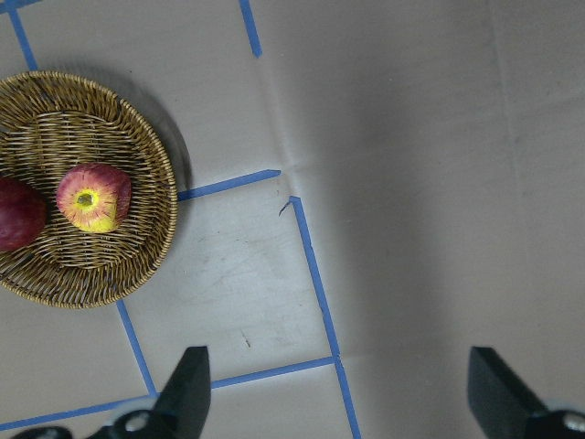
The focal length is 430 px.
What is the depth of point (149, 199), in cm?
46.9
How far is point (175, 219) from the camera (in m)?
0.446
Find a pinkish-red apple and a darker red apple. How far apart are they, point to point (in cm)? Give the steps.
Pinkish-red apple: pixel (94, 191), depth ≈ 42.1 cm
Darker red apple: pixel (23, 208), depth ≈ 42.9 cm
Difference across the image ≈ 7.8 cm
Depth difference = 42.9 - 42.1 = 0.8 cm
Distance = sqrt(difference across the image^2 + depth difference^2) = sqrt(7.8^2 + 0.8^2) = 7.8 cm
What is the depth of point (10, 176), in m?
0.462
